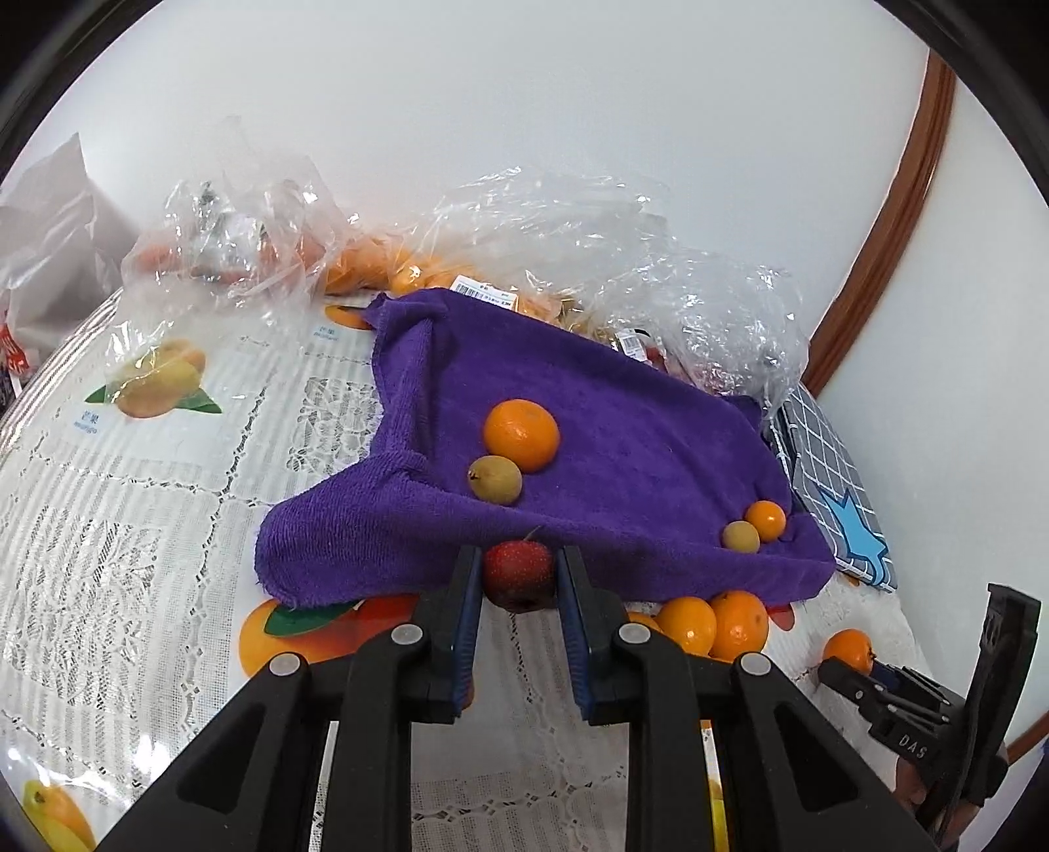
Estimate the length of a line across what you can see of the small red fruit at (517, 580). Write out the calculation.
Physical size ~ 2.1 cm
Opposite edges: (515, 541), (520, 612)
Size in the image = sqrt((520 - 515)**2 + (612 - 541)**2) = 71 px
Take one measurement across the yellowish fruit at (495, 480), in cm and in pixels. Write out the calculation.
Physical size ~ 2.5 cm
Opposite edges: (467, 480), (522, 480)
Size in the image = 522 - 467 = 55 px
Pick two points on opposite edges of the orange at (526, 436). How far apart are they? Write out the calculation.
Physical size ~ 4.1 cm
Opposite edges: (489, 414), (555, 453)
Size in the image = sqrt((555 - 489)**2 + (453 - 414)**2) = 77 px
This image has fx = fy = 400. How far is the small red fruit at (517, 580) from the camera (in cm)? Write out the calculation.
Distance = focal length * physical size / size in the image = 400 * 2.1 / 71 = 11.8 cm
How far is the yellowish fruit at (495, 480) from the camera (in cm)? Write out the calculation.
Distance = focal length * physical size / size in the image = 400 * 2.5 / 55 = 18.2 cm
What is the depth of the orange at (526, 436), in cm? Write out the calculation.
Distance = focal length * physical size / size in the image = 400 * 4.1 / 77 = 21.3 cm
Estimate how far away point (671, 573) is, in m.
0.176
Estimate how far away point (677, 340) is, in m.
0.400
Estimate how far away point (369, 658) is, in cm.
6.8
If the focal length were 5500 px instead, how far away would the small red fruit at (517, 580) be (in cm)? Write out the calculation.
Distance = focal length * physical size / size in the image = 5500 * 2.1 / 71 = 162.7 cm
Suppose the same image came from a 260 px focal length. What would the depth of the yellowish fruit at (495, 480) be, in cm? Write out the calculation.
Distance = focal length * physical size / size in the image = 260 * 2.5 / 55 = 11.8 cm
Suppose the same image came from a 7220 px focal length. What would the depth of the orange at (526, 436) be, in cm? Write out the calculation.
Distance = focal length * physical size / size in the image = 7220 * 4.1 / 77 = 384.4 cm
